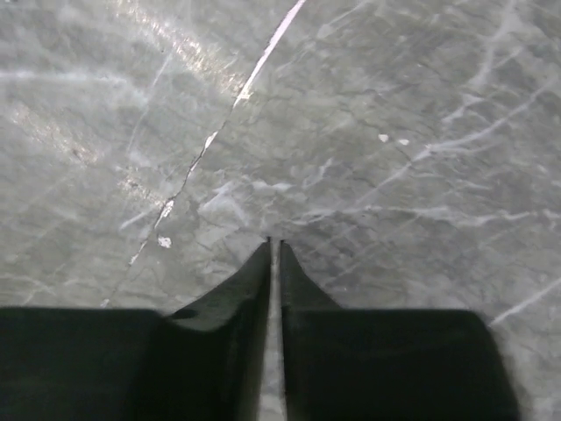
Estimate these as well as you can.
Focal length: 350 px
Input: Estimate the camera's range to the point at (85, 181).
Output: 16.6 cm.
Input: Which has the larger depth value, the point at (284, 195) or the point at (24, 402)?
Output: The point at (284, 195).
Input: Please report the distance between the lens and the point at (299, 274).
Output: 10.6 cm.
Input: Can you estimate how far the point at (299, 274) is from the point at (193, 369)?
Output: 6.6 cm.
